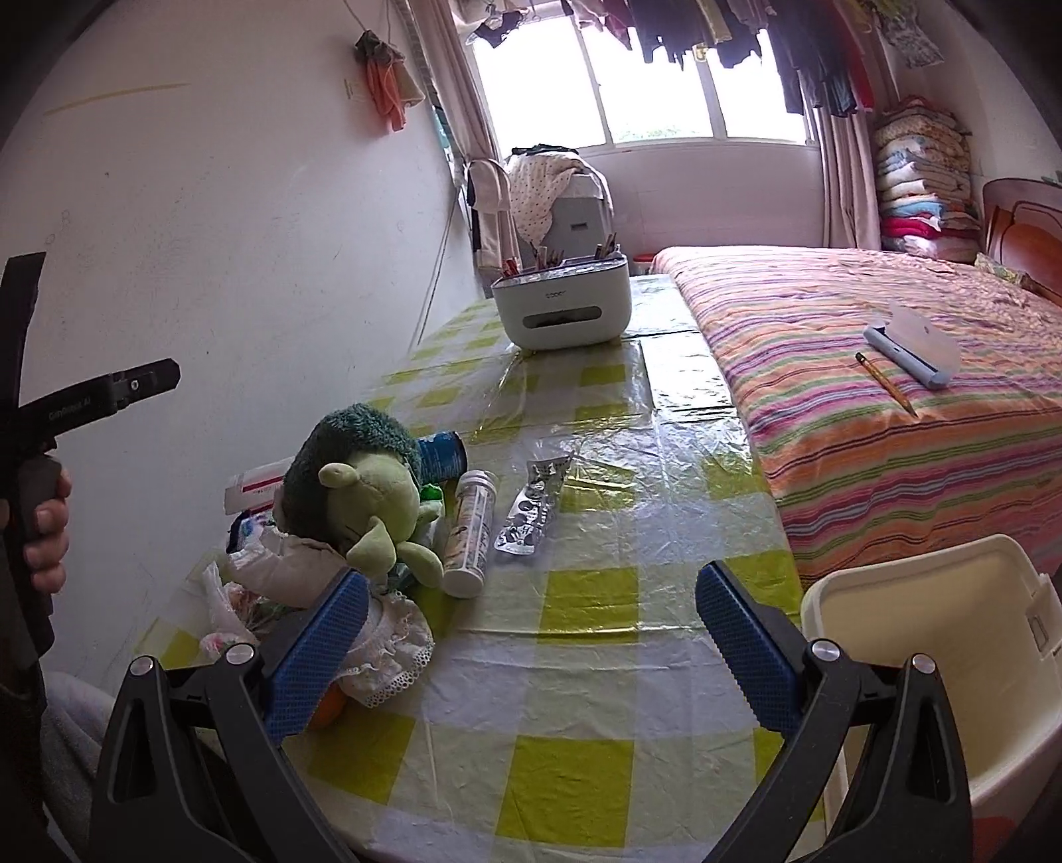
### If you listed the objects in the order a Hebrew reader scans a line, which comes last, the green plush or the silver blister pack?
the green plush

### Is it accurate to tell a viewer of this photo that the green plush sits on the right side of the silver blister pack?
no

